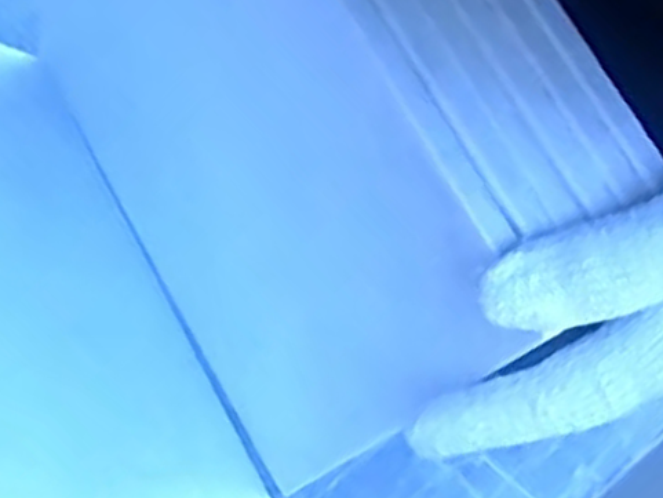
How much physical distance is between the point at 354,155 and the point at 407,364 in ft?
0.27

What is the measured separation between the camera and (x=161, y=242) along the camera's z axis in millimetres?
574

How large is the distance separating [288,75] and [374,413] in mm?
145

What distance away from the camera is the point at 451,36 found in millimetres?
330

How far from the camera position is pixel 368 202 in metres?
0.38

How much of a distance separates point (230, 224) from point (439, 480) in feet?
0.69

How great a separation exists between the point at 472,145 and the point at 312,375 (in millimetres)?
185

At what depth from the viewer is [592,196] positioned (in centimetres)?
31.9

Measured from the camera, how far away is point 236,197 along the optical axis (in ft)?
1.54

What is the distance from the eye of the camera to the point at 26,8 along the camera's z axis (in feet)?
2.10

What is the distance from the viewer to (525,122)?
12.74 inches

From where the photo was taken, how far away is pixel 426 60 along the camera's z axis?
32.6 centimetres

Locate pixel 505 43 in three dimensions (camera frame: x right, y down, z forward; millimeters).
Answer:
(52, -62, 331)

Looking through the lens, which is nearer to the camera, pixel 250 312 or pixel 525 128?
pixel 525 128

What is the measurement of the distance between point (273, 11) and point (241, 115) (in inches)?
2.68

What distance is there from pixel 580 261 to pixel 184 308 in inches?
13.21

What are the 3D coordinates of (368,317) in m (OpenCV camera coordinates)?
(0.014, 0.028, 0.408)

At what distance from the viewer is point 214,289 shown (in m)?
0.54

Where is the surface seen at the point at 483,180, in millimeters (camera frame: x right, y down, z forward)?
(44, -20, 316)

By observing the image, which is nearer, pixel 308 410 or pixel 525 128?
pixel 525 128
